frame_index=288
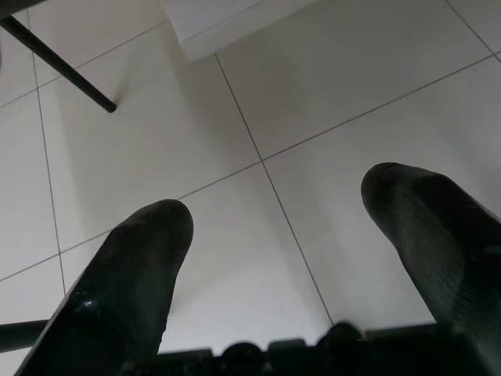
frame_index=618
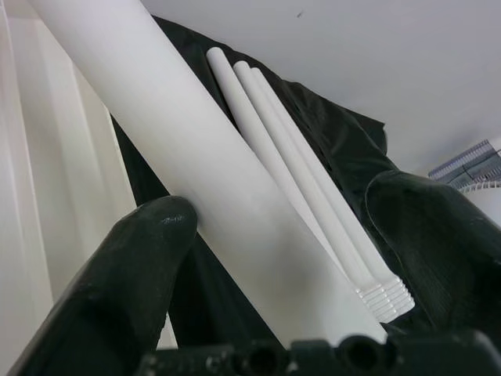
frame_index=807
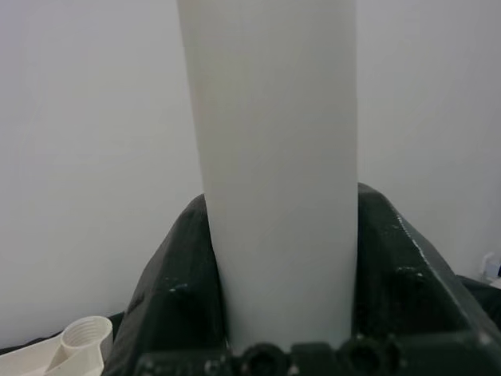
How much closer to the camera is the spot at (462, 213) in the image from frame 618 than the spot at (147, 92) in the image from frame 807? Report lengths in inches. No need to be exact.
17
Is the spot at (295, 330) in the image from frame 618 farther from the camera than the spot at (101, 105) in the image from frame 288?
No.
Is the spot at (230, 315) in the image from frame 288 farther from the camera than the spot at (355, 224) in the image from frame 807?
Yes.
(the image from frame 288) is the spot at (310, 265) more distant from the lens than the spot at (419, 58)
No.
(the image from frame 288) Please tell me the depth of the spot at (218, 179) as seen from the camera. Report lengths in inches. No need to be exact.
30
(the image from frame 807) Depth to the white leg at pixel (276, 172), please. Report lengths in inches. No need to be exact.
2
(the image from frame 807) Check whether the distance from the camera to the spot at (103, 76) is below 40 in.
Yes.
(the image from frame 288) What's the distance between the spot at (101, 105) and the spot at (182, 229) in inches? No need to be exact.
34
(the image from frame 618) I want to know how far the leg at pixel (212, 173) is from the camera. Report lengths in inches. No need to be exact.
4
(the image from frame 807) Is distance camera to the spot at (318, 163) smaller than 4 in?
Yes.
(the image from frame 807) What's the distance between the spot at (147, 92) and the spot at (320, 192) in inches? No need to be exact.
19
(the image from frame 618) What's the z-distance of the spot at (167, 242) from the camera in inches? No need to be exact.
3
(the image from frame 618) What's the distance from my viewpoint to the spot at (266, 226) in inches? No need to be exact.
4
